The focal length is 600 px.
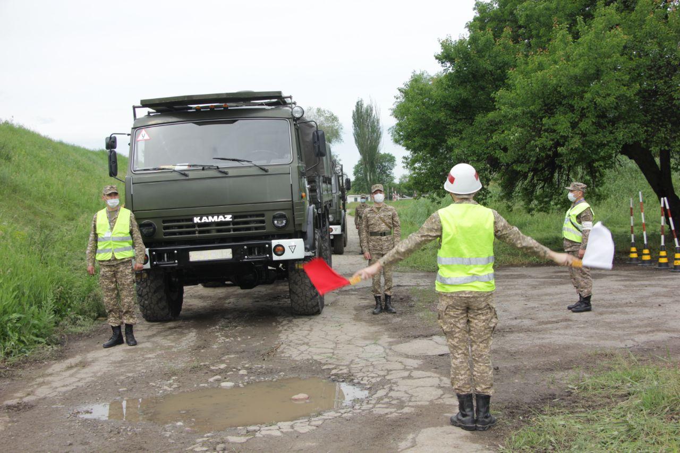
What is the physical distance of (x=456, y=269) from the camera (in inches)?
165

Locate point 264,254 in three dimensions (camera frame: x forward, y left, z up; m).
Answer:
(7.42, 0.93, -0.35)

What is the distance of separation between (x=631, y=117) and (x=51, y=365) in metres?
11.4

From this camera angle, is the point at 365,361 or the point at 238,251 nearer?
the point at 365,361

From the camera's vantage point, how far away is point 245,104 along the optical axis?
810cm

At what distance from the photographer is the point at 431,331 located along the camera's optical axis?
7090 millimetres

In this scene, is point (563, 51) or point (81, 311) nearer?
point (81, 311)

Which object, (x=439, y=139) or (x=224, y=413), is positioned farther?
(x=439, y=139)

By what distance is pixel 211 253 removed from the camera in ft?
24.2

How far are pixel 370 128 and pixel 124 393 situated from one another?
179 feet

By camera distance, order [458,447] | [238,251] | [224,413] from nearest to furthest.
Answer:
[458,447] → [224,413] → [238,251]

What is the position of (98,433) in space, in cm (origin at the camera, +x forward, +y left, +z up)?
(430, 172, -147)

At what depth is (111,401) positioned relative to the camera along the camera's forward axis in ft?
16.5

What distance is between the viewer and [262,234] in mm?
7473

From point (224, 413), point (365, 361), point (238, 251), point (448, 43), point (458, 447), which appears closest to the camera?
point (458, 447)

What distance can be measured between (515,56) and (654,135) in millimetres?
3871

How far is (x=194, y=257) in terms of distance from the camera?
24.1ft

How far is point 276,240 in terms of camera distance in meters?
7.40

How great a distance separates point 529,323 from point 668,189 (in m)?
9.79

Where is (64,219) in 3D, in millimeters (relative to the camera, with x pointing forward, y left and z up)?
(15953, 7281, 183)

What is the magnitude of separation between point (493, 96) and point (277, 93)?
786 centimetres

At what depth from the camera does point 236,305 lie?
31.8 ft

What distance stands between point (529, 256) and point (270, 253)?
9.94m
